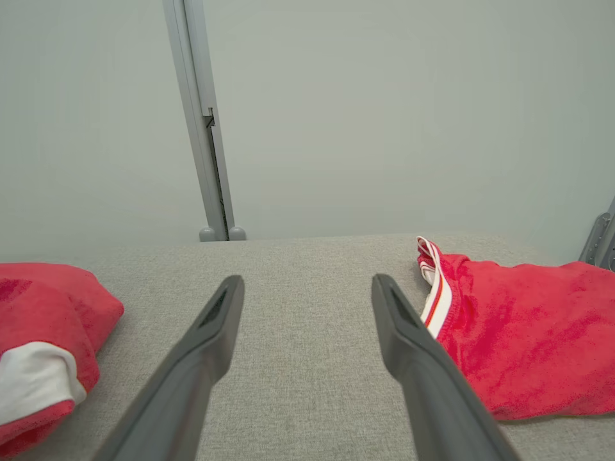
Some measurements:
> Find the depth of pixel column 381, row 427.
18.3 cm
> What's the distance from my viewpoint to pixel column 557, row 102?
70.1 cm
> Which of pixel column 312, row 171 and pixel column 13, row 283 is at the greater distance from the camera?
Pixel column 312, row 171
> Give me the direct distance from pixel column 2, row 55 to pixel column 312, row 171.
65.5 cm
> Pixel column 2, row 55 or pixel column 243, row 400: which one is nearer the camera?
Pixel column 243, row 400
